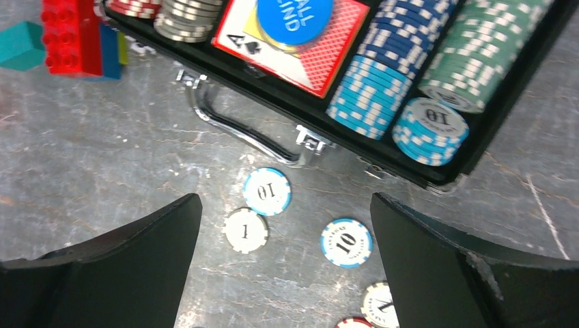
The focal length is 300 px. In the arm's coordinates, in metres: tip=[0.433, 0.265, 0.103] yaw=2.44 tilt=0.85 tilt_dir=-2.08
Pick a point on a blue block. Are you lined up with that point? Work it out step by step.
Blue block: pixel (22, 54)
Spot straight below the gripper: (310, 180)
Error right in the image ~ -0.257 m
Error up in the image ~ 0.110 m
Image right, in the arm's axes = (cos(yaw), sin(yaw)) = (cos(2.44), sin(2.44)) = (-0.764, 0.645)
Image up, in the arm's axes = (-sin(yaw), cos(yaw)) = (-0.645, -0.764)
Move = error right * image right + error up * image up = -0.257 * (-0.764, 0.645) + 0.110 * (-0.645, -0.764) = (0.125, -0.250) m
Target = tip + move = (0.433, 0.265) + (0.125, -0.250) = (0.558, 0.015) m
Distance to move = sqrt(0.125**2 + (-0.250)**2) = 0.280 m
Lined up (within 0.02 m)? 0.280 >= 0.02, so no
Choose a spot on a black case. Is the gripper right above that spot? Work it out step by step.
Black case: pixel (276, 93)
Spot straight below the gripper: (310, 180)
Error right in the image ~ -0.016 m
Error up in the image ~ 0.061 m
Image right, in the arm's axes = (cos(yaw), sin(yaw)) = (cos(2.44), sin(2.44)) = (-0.764, 0.645)
Image up, in the arm's axes = (-sin(yaw), cos(yaw)) = (-0.645, -0.764)
Move = error right * image right + error up * image up = -0.016 * (-0.764, 0.645) + 0.061 * (-0.645, -0.764) = (-0.027, -0.057) m
Target = tip + move = (0.433, 0.265) + (-0.027, -0.057) = (0.406, 0.208) m
Distance to move = sqrt((-0.027)**2 + (-0.057)**2) = 0.063 m
Lined up (within 0.02 m)? 0.063 >= 0.02, so no
